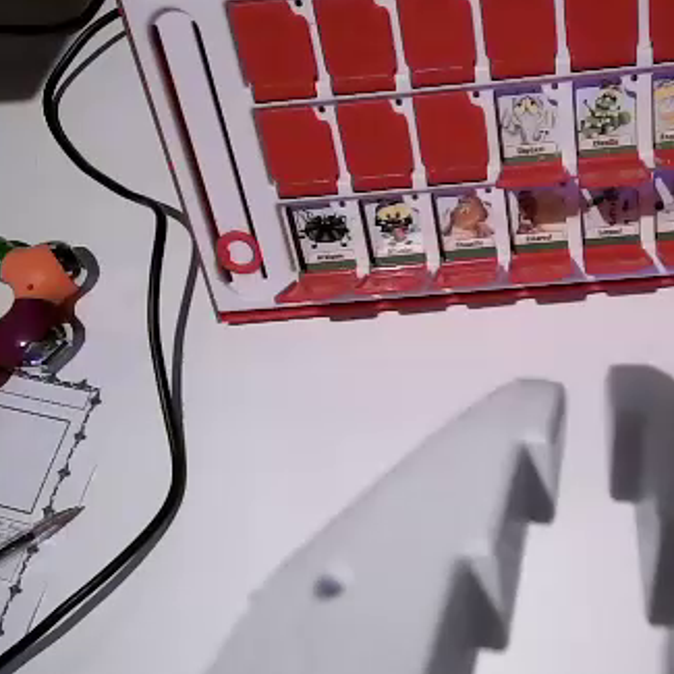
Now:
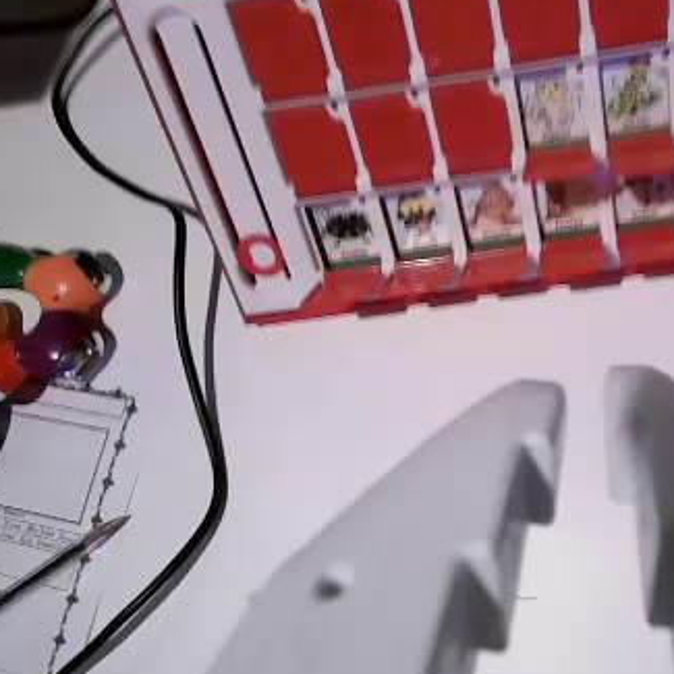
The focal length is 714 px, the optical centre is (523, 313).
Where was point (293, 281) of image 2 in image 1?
[268, 279]
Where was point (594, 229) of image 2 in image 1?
[562, 242]
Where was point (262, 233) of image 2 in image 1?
[242, 230]
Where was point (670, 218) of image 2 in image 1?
[634, 236]
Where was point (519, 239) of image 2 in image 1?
[490, 249]
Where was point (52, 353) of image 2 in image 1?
[21, 341]
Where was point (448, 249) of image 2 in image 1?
[422, 256]
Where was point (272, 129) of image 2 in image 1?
[260, 128]
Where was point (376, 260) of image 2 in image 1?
[351, 263]
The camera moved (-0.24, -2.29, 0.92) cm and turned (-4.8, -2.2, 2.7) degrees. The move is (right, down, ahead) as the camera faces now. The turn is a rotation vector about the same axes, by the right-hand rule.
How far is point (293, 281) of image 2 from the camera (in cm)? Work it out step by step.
Match in image 1: (268, 279)
Lens distortion: small
Without the rotation = (268, 279) rotated by (4.8, 2.2, -2.7) degrees = (294, 231)
Shift in y = 231 − 281 = -50 px
Pixels from centre = 231 − 313 = -82 px
Depth = (focal length × move down − pixels from centre × move ahead) / shift = (714 × (-2.29) − (-82) × 0.92) / (-50) = (-1635.06 − (-75.44)) / (-50) = -1559.62 / (-50) = 31.2 cm
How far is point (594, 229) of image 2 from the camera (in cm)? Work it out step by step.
Match in image 1: (562, 242)
Lens distortion: small
Without the rotation = (562, 242) rotated by (4.8, 2.2, -2.7) degrees = (585, 178)
Shift in y = 178 − 229 = -51 px
Pixels from centre = 178 − 313 = -135 px
Depth = (focal length × move down − pixels from centre × move ahead) / shift = (714 × (-2.29) − (-135) × 0.92) / (-51) = (-1635.06 − (-124.2)) / (-51) = -1510.86 / (-51) = 29.6 cm
